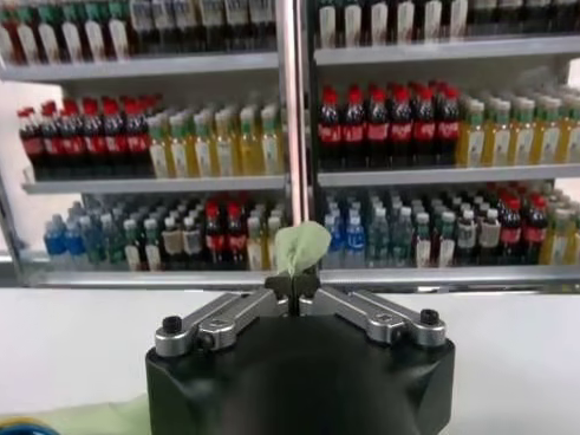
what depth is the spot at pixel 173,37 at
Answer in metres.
Depth: 1.180 metres.
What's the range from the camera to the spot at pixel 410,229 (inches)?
I'd estimate 49.2 inches.
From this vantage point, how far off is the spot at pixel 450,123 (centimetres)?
I'd say 115.1 centimetres.
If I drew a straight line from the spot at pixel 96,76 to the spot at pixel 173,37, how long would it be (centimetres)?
I get 26.0 centimetres.
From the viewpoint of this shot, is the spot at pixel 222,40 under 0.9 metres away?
no
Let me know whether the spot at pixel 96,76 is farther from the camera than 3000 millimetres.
no
